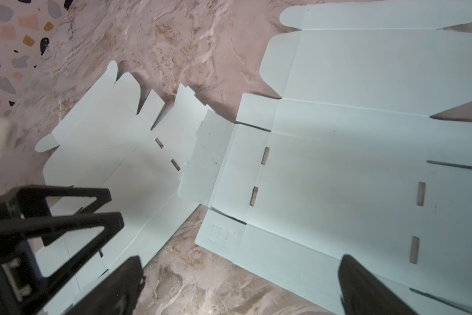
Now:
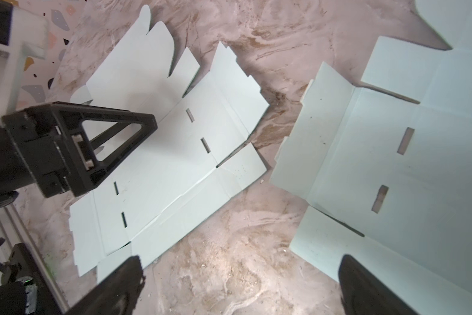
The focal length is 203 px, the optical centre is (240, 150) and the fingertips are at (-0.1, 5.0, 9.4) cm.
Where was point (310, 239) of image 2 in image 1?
[209, 233]
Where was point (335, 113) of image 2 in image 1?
[221, 141]
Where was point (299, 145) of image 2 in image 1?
[197, 166]
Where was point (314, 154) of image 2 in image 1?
[210, 172]
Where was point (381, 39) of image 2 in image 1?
[244, 94]
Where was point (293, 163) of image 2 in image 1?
[195, 180]
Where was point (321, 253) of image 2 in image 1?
[217, 242]
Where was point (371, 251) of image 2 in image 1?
[251, 233]
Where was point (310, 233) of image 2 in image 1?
[209, 229]
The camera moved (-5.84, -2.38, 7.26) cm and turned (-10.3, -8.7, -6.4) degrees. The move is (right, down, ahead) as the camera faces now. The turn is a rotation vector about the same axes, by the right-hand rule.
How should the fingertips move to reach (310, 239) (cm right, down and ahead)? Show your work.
Match in image 1: (209, 233)
Lens distortion: small
Without the rotation = (209, 233) rotated by (10.3, 8.7, 6.4) degrees = (234, 190)
Shift in x = 234 - 310 = -76 px
Pixels from centre = 234 - 240 = -6 px
Depth = (focal length * move right - pixels from centre * move ahead) / shift = (203 * (-5.84) - (-6) * 7.26) / (-76) = (-1185.52 - (-43.56)) / (-76) = -1141.96 / (-76) = 15.0 cm
Right of the camera ≈ 5.3 cm
Down from the camera ≈ 6.2 cm
Offset = (right, down, depth) - fingertips = (5.3, 6.2, 15.0) - (-0.1, 5.0, 9.4) = (5.4, 1.2, 5.6) cm
Between the fingers? no
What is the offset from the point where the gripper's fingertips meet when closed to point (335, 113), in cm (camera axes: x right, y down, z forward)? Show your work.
Match in image 1: (221, 141)
Lens distortion: small
Without the rotation = (221, 141) rotated by (10.3, 8.7, 6.4) degrees = (255, 103)
Shift in x = 255 - 335 = -80 px
Pixels from centre = 255 - 240 = 15 px
Depth = (focal length * move right - pixels from centre * move ahead) / shift = (203 * (-5.84) - 15 * 7.26) / (-80) = (-1185.52 - 108.9) / (-80) = -1294.42 / (-80) = 16.2 cm
Right of the camera ≈ 7.6 cm
Down from the camera ≈ -2.8 cm
Offset = (right, down, depth) - fingertips = (7.6, -2.8, 16.2) - (-0.1, 5.0, 9.4) = (7.7, -7.8, 6.8) cm
Between the fingers? no
